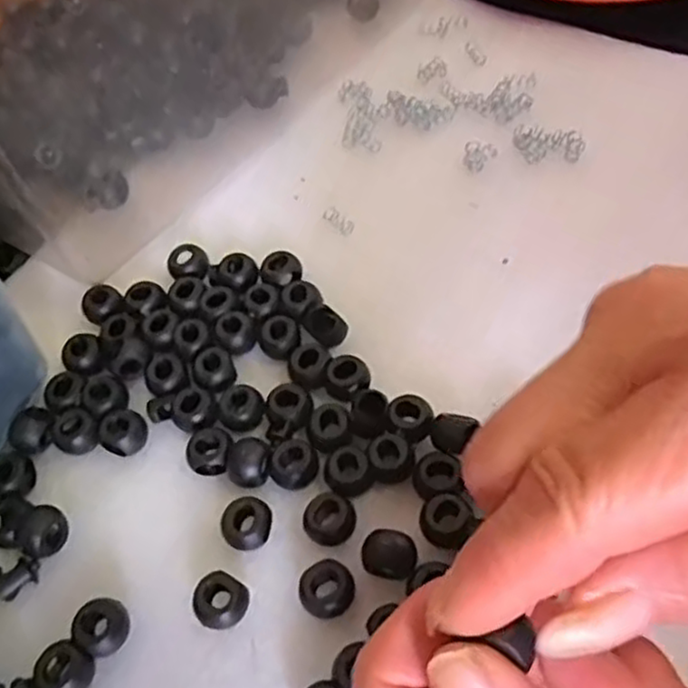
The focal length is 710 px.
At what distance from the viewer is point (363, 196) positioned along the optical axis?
1.192 feet

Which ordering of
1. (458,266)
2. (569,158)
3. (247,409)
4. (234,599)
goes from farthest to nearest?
(569,158) > (458,266) > (247,409) > (234,599)

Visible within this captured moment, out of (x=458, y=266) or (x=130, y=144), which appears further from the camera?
(x=130, y=144)

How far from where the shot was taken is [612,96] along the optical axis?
389 millimetres

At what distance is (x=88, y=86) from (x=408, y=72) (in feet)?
0.607

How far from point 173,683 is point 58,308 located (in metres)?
0.190

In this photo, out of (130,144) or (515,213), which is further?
(130,144)

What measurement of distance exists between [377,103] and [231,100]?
0.273 ft

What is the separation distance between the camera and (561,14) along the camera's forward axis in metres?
0.436

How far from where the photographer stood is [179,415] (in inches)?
11.45

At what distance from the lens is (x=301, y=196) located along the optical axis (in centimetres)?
37.0

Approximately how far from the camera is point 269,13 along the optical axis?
0.452 m

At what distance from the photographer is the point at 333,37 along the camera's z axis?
0.443 m

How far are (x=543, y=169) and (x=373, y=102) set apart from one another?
105mm

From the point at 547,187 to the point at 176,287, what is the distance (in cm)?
19.0

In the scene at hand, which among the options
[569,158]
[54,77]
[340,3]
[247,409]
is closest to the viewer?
[247,409]

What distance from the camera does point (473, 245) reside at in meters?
0.337

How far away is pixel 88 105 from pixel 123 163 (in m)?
0.048

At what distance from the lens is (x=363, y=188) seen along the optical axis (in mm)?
367

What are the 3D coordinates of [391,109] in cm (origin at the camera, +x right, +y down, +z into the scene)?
(2.7, -13.2, 40.1)

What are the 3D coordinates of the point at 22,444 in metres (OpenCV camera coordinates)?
(-0.133, 0.042, 0.294)

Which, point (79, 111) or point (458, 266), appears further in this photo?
point (79, 111)

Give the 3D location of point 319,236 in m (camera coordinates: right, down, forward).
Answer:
(-0.012, -0.053, 0.349)
